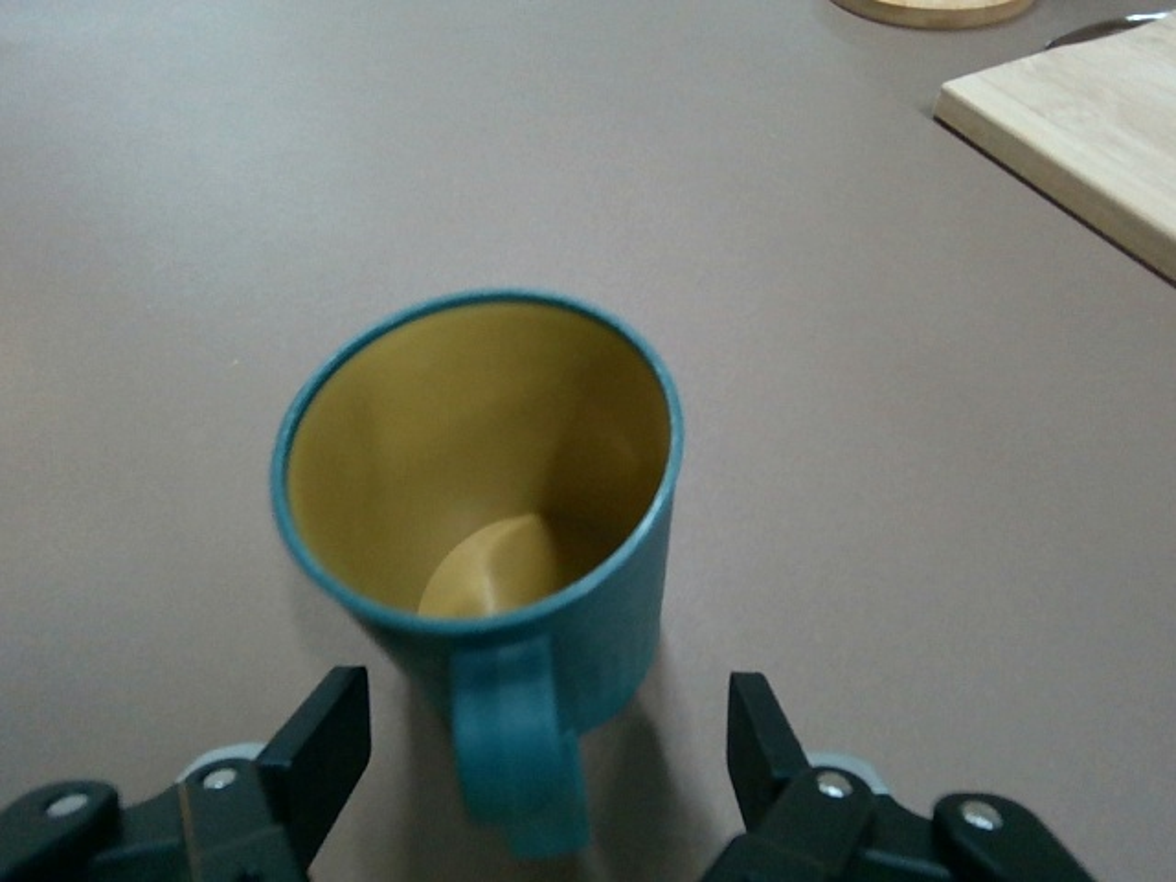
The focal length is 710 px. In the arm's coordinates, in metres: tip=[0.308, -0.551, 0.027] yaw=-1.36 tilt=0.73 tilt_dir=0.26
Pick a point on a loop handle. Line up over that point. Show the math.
Loop handle: pixel (517, 757)
Going straight down, the gripper lands at: (549, 718)
Offset right in the image ~ 0.001 m
Offset up in the image ~ -0.020 m
Image right, in the arm's axes = (cos(yaw), sin(yaw)) = (cos(-1.36), sin(-1.36)) = (0.209, -0.978)
Image up, in the arm's axes = (-sin(yaw), cos(yaw)) = (0.978, 0.209)
Move = offset right * image right + offset up * image up = 0.001 * (0.209, -0.978) + (-0.020) * (0.978, 0.209) = (-0.019, -0.005) m
Target = tip + move = (0.308, -0.551) + (-0.019, -0.005) = (0.289, -0.556) m
Length of the move = sqrt((-0.019)**2 + (-0.005)**2) = 0.01965 m
Already lined up (within 0.02 m)? 0.01965 < 0.02, so yes
